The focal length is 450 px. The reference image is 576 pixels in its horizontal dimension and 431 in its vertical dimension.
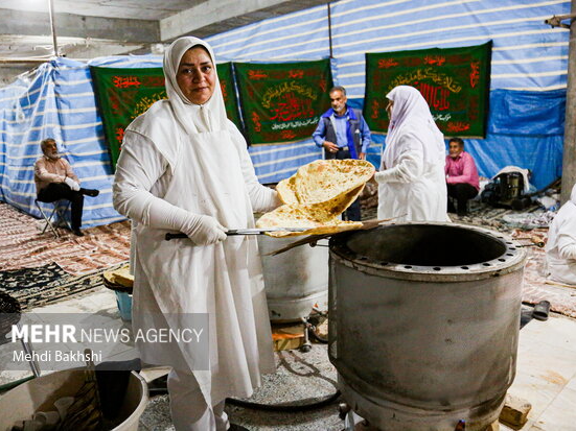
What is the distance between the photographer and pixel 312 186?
2.51 metres

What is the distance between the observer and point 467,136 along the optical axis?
25.3 feet

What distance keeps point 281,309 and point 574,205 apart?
2.88 metres

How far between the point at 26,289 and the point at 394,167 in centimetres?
377

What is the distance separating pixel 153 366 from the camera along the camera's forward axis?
9.99ft

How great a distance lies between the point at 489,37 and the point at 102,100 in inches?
242

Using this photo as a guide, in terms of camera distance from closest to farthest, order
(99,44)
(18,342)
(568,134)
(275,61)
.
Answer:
(18,342), (568,134), (275,61), (99,44)

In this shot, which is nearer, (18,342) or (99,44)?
(18,342)

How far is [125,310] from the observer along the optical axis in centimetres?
357

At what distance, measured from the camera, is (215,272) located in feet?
6.69

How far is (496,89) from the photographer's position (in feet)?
23.9

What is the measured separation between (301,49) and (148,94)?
4.13 meters

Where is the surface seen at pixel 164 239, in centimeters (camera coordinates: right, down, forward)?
(-52, 10, 193)

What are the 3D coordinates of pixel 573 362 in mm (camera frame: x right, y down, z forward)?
(1841, 951, 2877)

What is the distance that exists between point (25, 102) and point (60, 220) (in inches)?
81.1

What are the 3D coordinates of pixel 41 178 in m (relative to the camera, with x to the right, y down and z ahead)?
(-3.42, -0.51, 6.41)

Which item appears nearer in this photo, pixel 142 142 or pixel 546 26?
pixel 142 142

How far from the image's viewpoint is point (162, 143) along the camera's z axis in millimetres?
1887

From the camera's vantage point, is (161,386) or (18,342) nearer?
(161,386)

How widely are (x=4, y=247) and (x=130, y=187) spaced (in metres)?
5.48

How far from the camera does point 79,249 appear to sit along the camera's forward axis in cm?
603

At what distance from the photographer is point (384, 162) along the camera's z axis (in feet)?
12.9

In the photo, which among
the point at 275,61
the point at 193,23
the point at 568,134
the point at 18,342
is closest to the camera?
the point at 18,342
